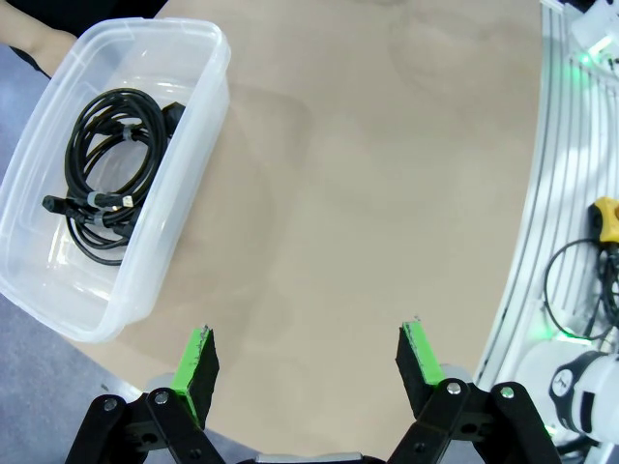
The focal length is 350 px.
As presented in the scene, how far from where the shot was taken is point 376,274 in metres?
0.365

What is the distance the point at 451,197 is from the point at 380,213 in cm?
8.7

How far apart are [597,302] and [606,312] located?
0.130 feet

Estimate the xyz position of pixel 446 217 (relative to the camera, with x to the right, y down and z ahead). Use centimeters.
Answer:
(15.5, -2.4, 37.4)

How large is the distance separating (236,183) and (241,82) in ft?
0.455

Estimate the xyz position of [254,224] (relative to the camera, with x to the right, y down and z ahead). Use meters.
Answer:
(-0.059, -0.014, 0.378)

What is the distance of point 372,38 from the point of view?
421 mm

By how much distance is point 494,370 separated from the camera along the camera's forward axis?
478 mm

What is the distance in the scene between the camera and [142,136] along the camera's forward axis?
14.68 inches

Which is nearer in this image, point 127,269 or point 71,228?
point 127,269

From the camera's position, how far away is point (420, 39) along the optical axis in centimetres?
42.0

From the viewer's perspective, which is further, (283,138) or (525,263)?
(525,263)

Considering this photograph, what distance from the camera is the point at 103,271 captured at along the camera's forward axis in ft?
1.186

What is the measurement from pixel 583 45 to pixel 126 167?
3.246ft

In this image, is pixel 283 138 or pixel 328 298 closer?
pixel 328 298

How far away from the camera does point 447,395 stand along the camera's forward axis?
90mm

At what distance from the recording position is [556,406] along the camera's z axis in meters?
0.348

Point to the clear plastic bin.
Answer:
(191, 164)
